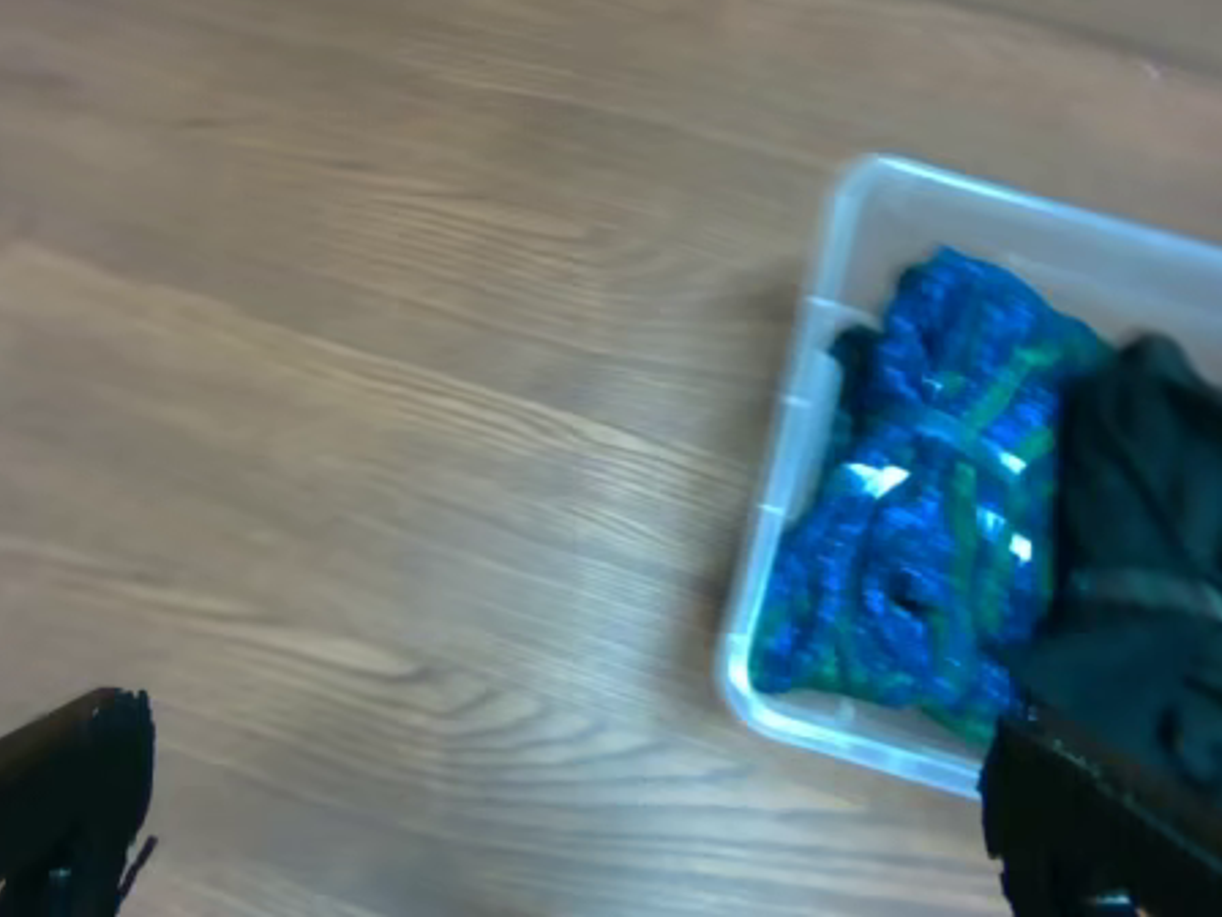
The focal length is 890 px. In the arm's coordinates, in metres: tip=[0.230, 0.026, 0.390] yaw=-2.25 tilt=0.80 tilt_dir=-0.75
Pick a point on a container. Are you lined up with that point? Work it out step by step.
Container: pixel (786, 481)
Going straight down, the gripper lands at: (521, 740)
Offset right in the picture: about 0.109 m
Offset up in the picture: about 0.106 m
Picture right, in the arm's axes = (cos(yaw), sin(yaw)) = (cos(-2.25), sin(-2.25)) = (-0.628, -0.778)
Picture up, in the arm's axes = (-sin(yaw), cos(yaw)) = (0.778, -0.628)
Move = offset right * picture right + offset up * picture up = 0.109 * (-0.628, -0.778) + 0.106 * (0.778, -0.628) = (0.014, -0.151) m
Target = tip + move = (0.230, 0.026) + (0.014, -0.151) = (0.244, -0.125) m
Length of the move = sqrt(0.014^2 + (-0.151)^2) = 0.152 m
Lined up (within 0.02 m)? 0.152 >= 0.02, so no
